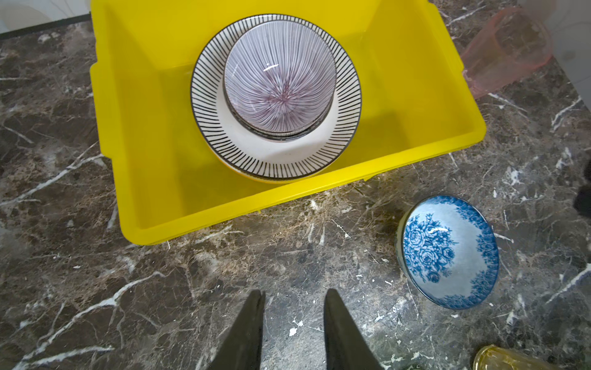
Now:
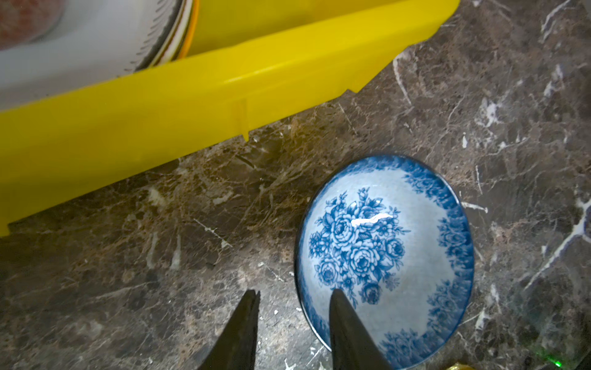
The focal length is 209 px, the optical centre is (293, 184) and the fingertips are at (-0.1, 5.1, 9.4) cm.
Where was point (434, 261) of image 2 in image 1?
[474, 260]
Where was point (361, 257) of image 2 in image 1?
[426, 256]
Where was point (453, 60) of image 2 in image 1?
[485, 141]
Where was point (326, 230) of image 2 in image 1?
[406, 235]
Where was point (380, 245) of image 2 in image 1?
[438, 250]
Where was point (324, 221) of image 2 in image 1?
[405, 230]
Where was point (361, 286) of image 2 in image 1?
[427, 272]
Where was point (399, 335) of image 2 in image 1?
[453, 296]
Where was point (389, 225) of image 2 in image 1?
[444, 238]
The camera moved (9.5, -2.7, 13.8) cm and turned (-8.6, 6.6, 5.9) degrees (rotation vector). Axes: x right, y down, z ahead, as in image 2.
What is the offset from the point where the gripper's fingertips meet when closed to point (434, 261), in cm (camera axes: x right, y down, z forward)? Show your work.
Match in image 1: (474, 260)
Lens distortion: small
Corrected for the turn = (474, 260) rotated by (8.6, -6.6, -5.9) degrees = (435, 206)
Shift in y = 206 - 261 = -55 px
Pixels from centre = 206 - 184 = 22 px
Depth = (focal length * move down - pixels from centre * move ahead) / shift = (209 * (-2.7) - 22 * 13.8) / (-55) = (-564.3 - 303.6) / (-55) = -867.9 / (-55) = 15.8 cm
Right of the camera: about 10.7 cm
Down from the camera: about 5.4 cm
Offset = (right, down, depth) - fingertips = (10.7, 5.4, 15.8) - (-0.1, 5.1, 9.4) = (10.8, 0.3, 6.4) cm
Between the fingers? no
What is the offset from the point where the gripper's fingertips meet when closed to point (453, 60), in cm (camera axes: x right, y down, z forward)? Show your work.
Match in image 1: (485, 141)
Lens distortion: small, but non-square pixels can throw off triangulation
Depth: about 21.2 cm
Right of the camera: about 16.3 cm
Down from the camera: about -11.8 cm
Offset = (right, down, depth) - fingertips = (16.3, -11.8, 21.2) - (-0.1, 5.1, 9.4) = (16.4, -16.9, 11.8) cm
Between the fingers? no
